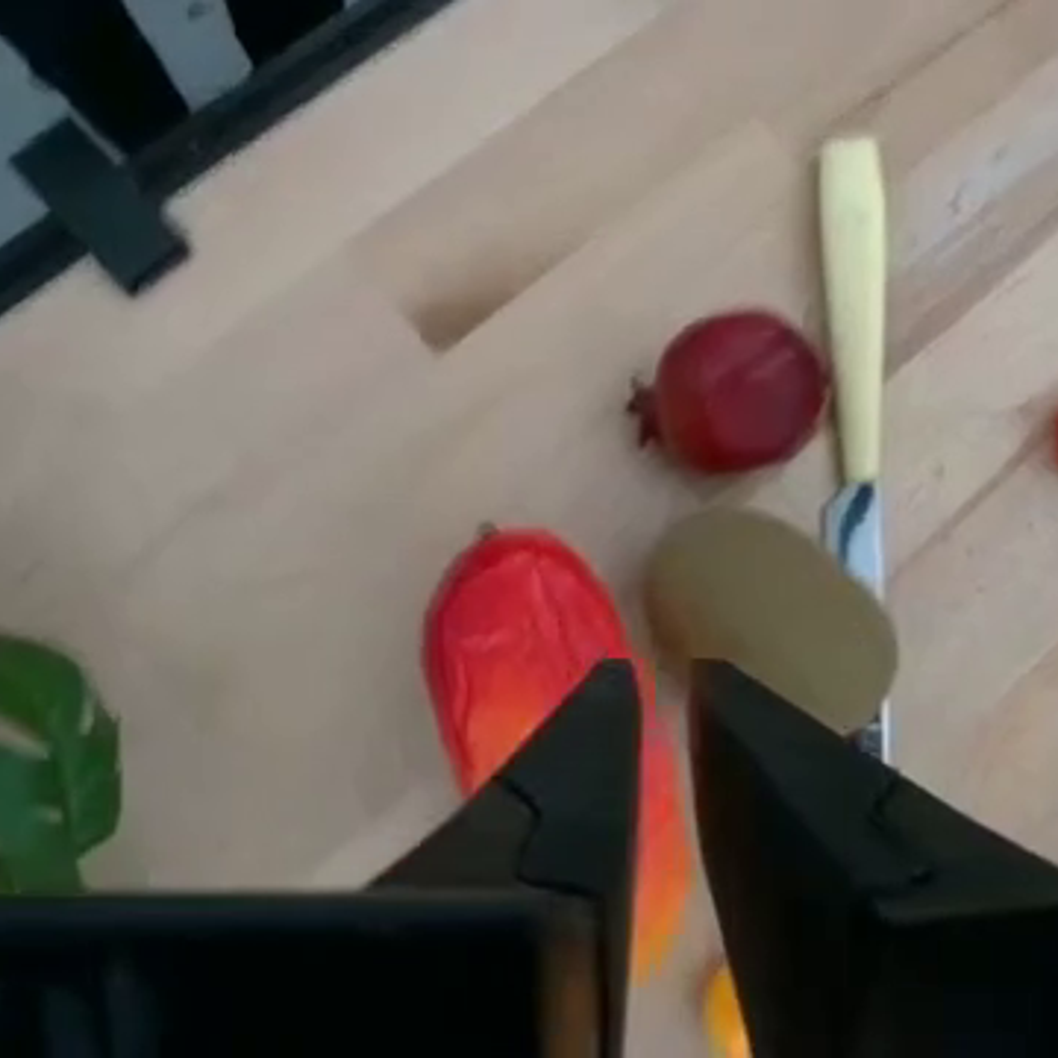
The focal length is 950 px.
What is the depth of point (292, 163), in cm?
29.0
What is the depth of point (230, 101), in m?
0.291
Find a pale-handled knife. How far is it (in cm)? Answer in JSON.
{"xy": [850, 265], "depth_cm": 28.4}
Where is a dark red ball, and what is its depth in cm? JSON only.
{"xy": [739, 395], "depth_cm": 24.5}
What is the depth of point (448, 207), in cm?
29.2
